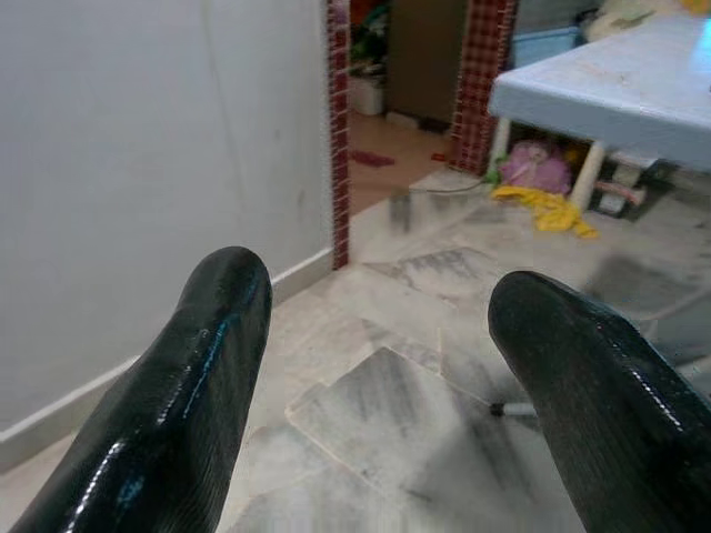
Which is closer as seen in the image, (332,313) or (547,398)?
(547,398)

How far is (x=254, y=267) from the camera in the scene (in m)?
0.096

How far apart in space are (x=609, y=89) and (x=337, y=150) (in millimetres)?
779

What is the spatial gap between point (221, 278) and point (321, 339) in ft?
3.609

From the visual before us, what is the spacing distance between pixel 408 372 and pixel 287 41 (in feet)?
2.626

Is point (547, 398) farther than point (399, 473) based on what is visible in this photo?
No

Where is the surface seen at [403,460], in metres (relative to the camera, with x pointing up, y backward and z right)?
(-0.391, -0.907, 0.091)

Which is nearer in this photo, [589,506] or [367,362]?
[589,506]

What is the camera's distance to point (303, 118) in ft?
3.597

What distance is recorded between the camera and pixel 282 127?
105.7 centimetres

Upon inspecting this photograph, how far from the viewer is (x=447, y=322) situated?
4.011 feet

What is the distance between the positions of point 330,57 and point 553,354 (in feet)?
3.623

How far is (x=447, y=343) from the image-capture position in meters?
1.158

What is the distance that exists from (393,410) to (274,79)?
77.7 centimetres

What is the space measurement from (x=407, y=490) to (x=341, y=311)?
0.517m

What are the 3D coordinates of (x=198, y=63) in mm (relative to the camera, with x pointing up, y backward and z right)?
(385, -849, -305)

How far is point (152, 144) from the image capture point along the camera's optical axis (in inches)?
33.21

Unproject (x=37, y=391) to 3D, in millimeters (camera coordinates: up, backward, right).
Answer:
(-240, -862, -619)

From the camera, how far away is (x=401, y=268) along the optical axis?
4.635 ft

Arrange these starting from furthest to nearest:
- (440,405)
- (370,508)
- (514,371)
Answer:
(440,405), (370,508), (514,371)

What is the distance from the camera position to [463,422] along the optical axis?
973 millimetres

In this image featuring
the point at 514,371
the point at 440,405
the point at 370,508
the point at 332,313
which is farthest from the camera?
the point at 332,313

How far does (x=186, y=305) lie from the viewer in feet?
0.254
